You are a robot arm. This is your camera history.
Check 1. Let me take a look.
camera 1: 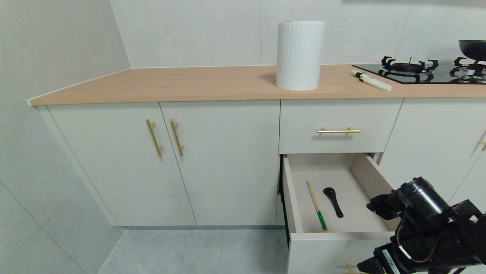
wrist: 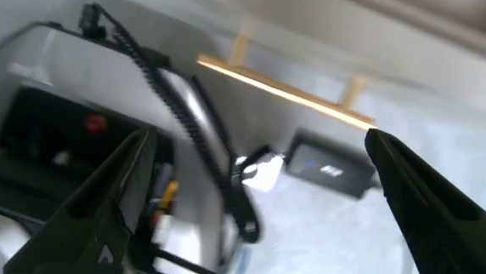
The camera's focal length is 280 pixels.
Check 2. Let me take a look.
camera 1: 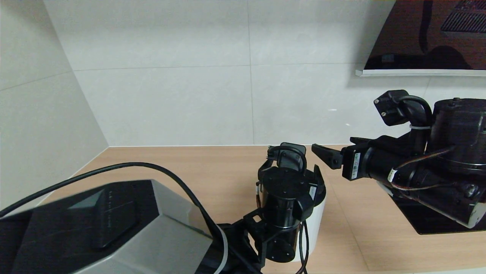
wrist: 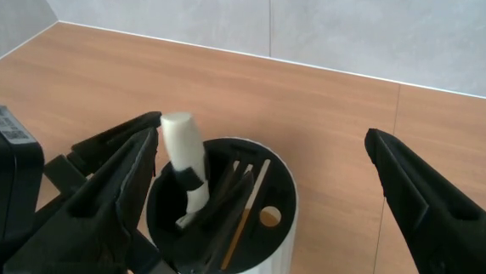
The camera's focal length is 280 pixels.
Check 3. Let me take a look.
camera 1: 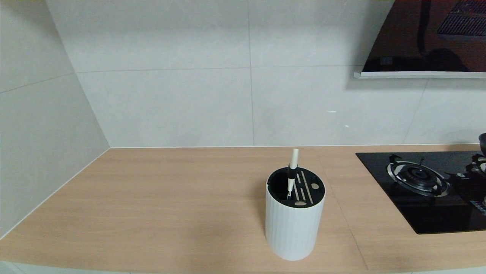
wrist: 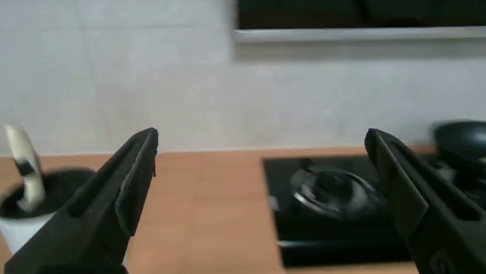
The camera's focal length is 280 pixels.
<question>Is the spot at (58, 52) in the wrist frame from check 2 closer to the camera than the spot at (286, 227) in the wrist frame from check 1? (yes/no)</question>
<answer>no</answer>
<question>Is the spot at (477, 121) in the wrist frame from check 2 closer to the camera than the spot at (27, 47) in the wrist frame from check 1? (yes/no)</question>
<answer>no</answer>
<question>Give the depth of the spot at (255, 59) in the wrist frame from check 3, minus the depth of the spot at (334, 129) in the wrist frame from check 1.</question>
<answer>6.6 inches</answer>
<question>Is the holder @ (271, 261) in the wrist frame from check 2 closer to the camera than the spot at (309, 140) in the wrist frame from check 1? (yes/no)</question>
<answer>yes</answer>
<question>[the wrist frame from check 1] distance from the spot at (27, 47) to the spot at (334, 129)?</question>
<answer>about 25.0 inches</answer>
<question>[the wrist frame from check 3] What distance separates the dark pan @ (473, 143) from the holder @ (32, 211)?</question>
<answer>about 42.5 inches</answer>
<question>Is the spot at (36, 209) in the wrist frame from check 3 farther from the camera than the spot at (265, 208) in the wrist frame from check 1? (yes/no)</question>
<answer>no</answer>
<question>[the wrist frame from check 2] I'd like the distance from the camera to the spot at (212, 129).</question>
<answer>about 24.9 inches</answer>
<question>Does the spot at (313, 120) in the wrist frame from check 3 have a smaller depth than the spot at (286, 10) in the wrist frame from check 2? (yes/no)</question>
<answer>no</answer>
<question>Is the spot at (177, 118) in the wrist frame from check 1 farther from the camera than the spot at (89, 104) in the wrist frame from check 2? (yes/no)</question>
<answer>no</answer>
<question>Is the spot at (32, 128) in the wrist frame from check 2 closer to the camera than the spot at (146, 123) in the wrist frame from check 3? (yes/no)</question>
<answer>yes</answer>
